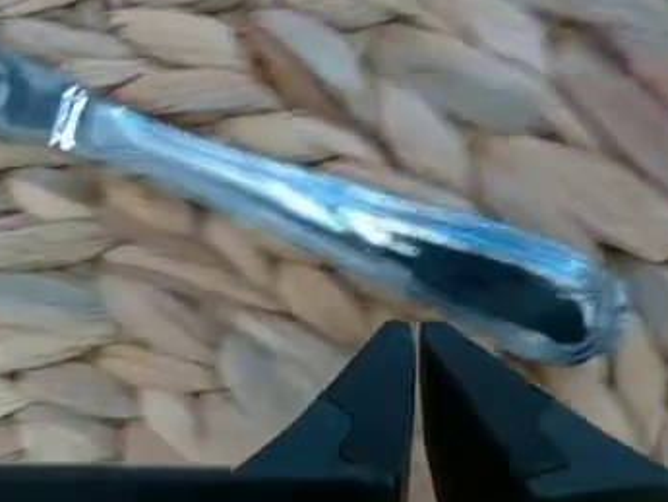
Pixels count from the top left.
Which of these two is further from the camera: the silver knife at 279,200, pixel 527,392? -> The silver knife at 279,200
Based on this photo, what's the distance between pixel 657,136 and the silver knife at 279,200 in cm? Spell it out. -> Eight centimetres
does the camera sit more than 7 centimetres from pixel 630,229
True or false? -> True
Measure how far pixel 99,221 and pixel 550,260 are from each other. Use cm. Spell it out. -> Ten centimetres
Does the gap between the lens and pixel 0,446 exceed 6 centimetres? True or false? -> True
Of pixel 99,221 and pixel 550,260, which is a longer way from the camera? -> Pixel 99,221
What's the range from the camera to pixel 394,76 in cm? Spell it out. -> Fourteen centimetres
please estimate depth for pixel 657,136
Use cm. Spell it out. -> Thirteen centimetres
